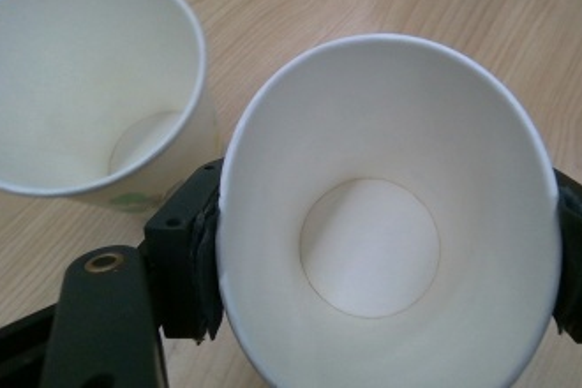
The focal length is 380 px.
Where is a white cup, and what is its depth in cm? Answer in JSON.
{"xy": [388, 251], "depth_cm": 13.4}
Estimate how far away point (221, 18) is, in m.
0.209
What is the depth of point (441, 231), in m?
0.127
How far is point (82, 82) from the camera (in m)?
0.146
